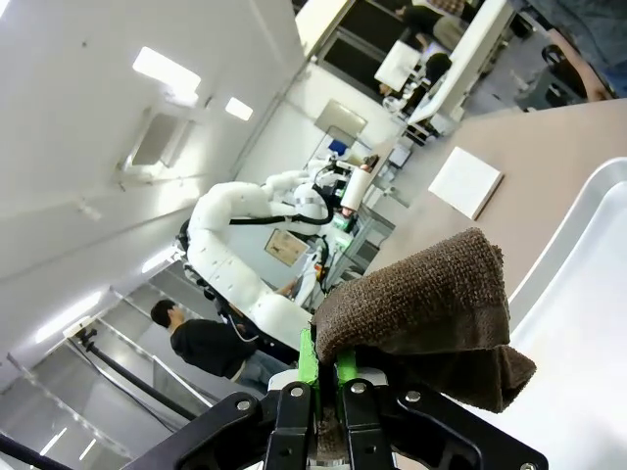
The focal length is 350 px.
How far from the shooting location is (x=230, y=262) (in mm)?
950

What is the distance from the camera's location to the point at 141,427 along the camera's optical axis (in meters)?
2.710

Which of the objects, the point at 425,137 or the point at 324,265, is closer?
the point at 324,265

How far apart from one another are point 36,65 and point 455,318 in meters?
2.073

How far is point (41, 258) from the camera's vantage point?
2.126m

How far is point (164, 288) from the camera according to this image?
14.541 ft

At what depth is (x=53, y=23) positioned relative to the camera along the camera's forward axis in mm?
1192

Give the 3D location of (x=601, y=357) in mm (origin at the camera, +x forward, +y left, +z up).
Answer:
(231, -252, -101)

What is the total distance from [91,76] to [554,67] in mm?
2828

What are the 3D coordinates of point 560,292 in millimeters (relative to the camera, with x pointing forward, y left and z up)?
(326, -270, -54)

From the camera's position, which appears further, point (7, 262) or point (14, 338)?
point (14, 338)

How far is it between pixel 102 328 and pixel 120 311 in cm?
41.4

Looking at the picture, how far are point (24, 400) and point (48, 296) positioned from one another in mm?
925

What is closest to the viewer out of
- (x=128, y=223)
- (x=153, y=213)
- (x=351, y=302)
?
(x=351, y=302)

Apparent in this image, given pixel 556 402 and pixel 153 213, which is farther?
pixel 153 213

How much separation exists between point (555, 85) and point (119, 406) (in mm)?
4196

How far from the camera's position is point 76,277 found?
278.1 centimetres

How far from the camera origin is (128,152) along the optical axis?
8.674ft

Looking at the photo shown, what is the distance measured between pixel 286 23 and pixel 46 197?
354.6 centimetres

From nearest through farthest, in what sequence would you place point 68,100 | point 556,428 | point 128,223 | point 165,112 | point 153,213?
point 556,428 < point 68,100 < point 165,112 < point 128,223 < point 153,213

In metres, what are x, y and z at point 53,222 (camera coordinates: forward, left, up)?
(2.110, 1.876, 0.148)

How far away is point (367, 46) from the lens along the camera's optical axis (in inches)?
217.26

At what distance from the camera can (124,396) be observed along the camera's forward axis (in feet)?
9.308
